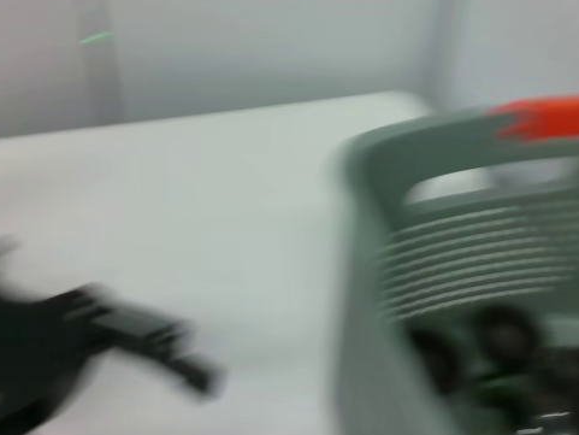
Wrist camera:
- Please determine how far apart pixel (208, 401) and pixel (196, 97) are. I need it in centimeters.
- approximately 35.8 cm
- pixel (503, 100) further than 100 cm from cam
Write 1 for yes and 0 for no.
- 0
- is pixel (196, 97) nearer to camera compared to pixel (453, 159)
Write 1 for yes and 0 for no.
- 0
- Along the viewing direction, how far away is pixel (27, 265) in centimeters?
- approximately 54.0 cm
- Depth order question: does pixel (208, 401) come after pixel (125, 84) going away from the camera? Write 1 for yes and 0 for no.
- 0
